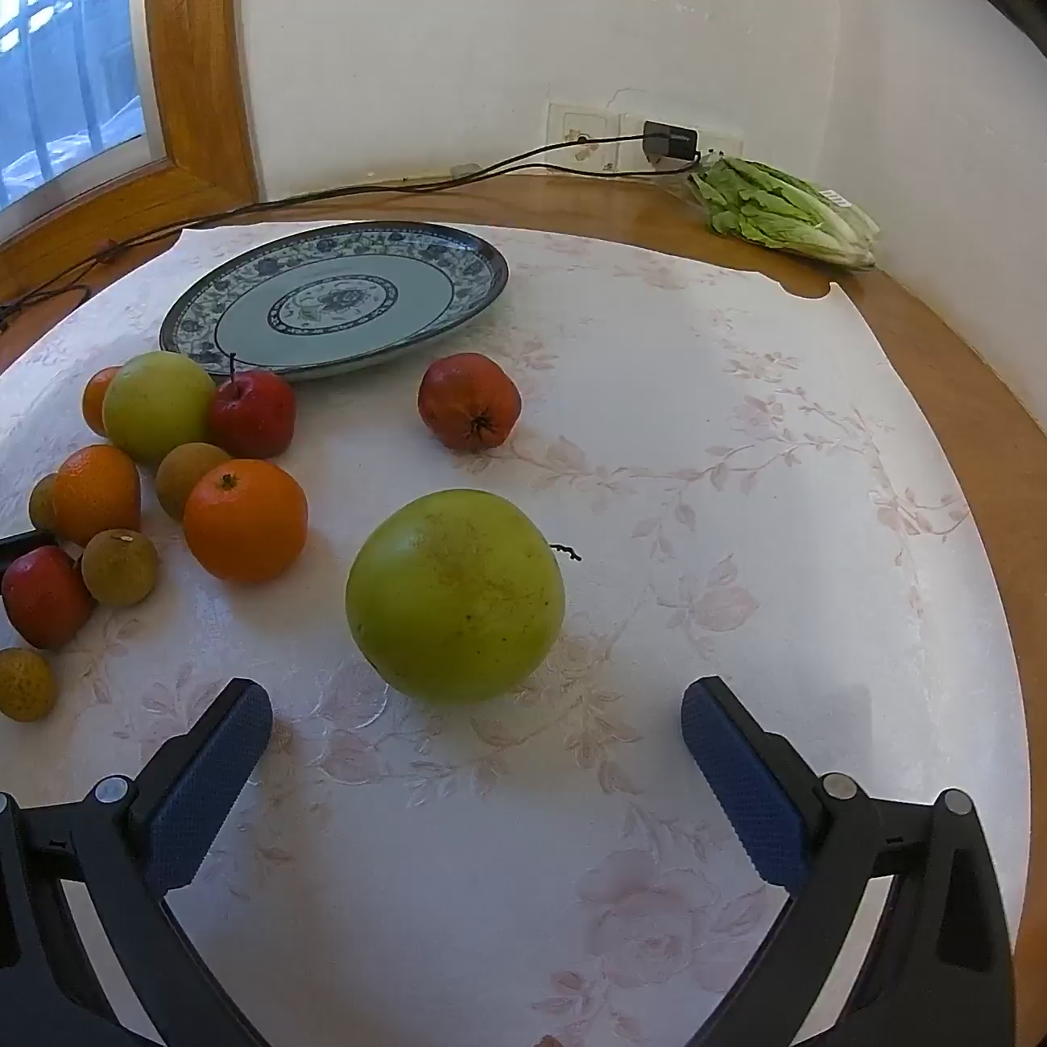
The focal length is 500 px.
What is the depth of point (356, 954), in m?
0.076
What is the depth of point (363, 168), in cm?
43.1
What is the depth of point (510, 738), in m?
0.109
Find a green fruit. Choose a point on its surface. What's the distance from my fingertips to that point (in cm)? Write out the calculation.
Where the fingertips would meet: pixel (485, 675), depth ≈ 12.9 cm
Green fruit: pixel (453, 602), depth ≈ 8.9 cm
Ahead = object depth - fingertip depth = 8.9 - 12.9 = -4.0 cm
Right of the fingertips ≈ -0.6 cm
Down from the fingertips ≈ -2.5 cm
Distance = sqrt(ahead^2 + right^2 + down^2) = sqrt((-4.0)^2 + (-0.6)^2 + (-2.5)^2) = 4.8 cm
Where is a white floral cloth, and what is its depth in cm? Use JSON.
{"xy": [528, 866], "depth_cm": 9.1}
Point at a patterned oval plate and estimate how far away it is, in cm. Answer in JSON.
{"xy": [332, 300], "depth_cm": 22.6}
